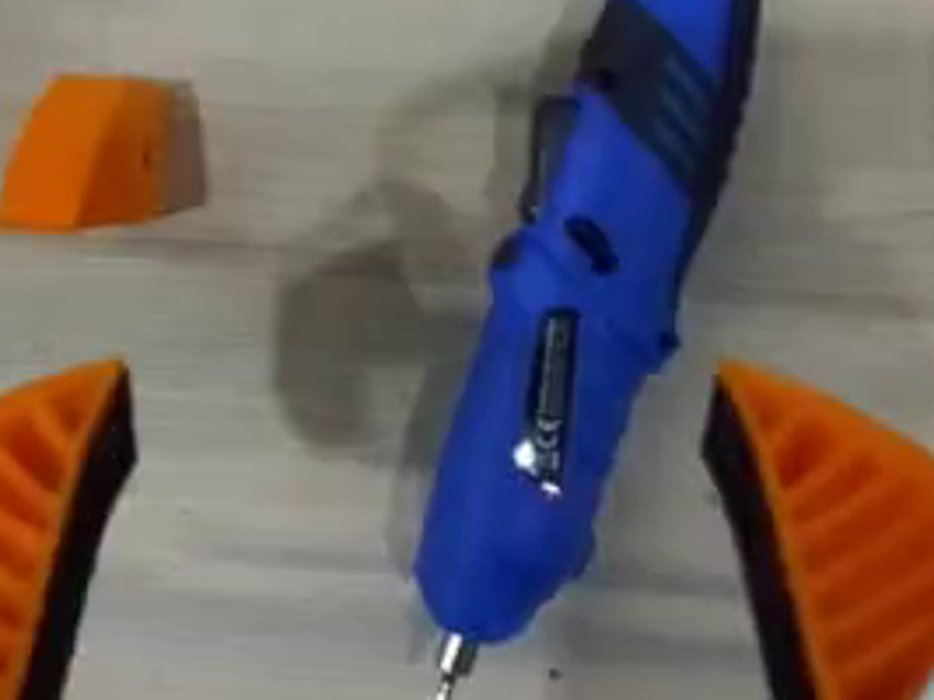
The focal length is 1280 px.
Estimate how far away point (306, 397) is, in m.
0.388
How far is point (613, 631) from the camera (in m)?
0.392
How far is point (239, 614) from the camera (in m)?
0.397
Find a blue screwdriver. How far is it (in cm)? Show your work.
Pixel: (634, 134)
Opposite edges: (490, 290), (678, 344)
Span in pixels = sqrt((678 - 490)^2 + (344 - 290)^2) = 196 px
Real span: about 5.4 cm
Depth = focal length * real span / span in pixels = 1280 * 5.4 / 196 = 35.3 cm
